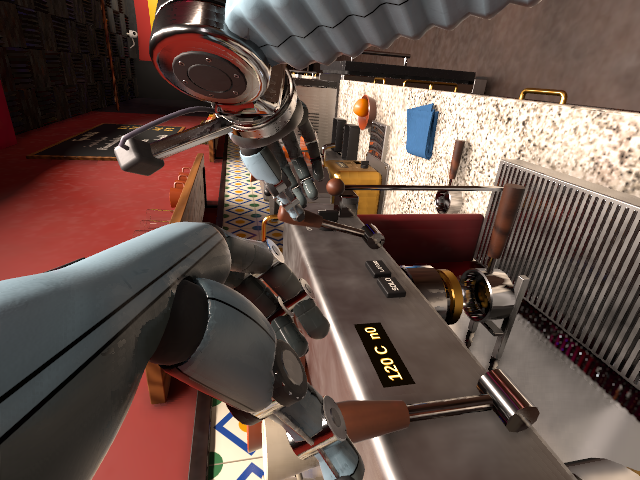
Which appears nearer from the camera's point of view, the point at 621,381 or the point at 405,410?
the point at 405,410

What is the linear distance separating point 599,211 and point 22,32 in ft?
13.679

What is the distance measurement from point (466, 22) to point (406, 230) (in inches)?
86.78

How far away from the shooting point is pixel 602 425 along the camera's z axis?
411 mm

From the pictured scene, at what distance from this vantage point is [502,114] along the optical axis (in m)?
0.751

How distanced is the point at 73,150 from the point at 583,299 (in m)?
3.036

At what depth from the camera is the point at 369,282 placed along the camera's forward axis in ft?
1.334

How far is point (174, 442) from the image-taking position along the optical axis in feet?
2.205

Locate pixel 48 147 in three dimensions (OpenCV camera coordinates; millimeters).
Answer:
(-1944, -662, 2602)

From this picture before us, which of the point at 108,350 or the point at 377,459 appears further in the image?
the point at 377,459

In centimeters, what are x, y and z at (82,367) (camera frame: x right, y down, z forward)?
(-3.9, 2.1, 6.0)

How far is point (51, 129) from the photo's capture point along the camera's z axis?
3.330m

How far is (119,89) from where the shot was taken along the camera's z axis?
18.348 feet

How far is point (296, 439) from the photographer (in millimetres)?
141

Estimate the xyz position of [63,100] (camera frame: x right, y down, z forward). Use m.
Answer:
(-2.645, -1.438, 3.747)

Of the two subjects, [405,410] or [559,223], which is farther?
[559,223]

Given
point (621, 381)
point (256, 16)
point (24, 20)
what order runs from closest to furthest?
1. point (256, 16)
2. point (621, 381)
3. point (24, 20)

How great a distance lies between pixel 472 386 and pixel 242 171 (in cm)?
232.9

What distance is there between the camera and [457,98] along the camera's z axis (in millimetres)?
900

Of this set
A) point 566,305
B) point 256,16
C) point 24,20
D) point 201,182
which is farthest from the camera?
point 24,20

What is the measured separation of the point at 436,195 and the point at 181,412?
77.1 cm

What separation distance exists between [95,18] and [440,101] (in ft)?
18.041

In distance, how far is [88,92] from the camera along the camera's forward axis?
4.393 m
